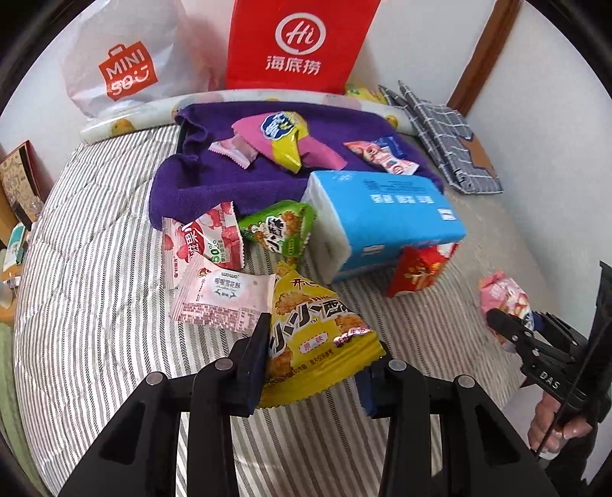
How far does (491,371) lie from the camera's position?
19.1 cm

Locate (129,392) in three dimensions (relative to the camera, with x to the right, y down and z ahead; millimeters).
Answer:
(-132, 96, 113)

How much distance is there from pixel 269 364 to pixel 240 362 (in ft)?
0.044

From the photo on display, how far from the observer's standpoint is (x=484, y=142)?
51.7 cm

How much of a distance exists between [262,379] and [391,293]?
0.160 m

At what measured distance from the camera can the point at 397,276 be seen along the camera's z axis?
7.82 inches

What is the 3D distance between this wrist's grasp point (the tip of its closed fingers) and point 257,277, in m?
0.064

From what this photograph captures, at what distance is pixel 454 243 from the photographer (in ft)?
0.647

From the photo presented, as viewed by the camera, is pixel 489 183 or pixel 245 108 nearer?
pixel 245 108

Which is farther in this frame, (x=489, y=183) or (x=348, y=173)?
(x=489, y=183)

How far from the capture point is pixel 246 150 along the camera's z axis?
24.1 centimetres

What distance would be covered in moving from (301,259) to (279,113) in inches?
6.37

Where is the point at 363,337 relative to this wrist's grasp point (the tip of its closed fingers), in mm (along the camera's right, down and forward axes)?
(18, -8, -54)

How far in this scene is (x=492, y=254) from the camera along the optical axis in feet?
0.987

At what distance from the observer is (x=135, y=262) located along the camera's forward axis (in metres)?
0.167

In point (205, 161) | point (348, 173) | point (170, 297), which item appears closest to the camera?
point (170, 297)

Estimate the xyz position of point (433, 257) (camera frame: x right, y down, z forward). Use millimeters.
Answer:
(110, -2, 192)

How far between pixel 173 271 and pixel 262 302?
79 millimetres

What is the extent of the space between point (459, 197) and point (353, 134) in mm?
225

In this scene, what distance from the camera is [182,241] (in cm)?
16.7

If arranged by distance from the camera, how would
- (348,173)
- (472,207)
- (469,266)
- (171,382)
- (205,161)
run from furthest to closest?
(472,207), (469,266), (205,161), (348,173), (171,382)

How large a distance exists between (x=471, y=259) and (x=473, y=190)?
0.575ft

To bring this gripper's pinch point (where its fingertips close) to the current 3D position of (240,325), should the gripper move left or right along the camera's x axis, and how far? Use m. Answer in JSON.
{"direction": "left", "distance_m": 0.048}

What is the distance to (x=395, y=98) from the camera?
1.433ft

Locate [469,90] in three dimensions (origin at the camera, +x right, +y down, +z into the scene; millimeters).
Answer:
(498, -534, 467)

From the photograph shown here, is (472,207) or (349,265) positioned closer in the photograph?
(349,265)

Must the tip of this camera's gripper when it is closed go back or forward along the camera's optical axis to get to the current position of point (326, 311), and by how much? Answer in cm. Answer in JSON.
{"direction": "back", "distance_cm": 4.0}
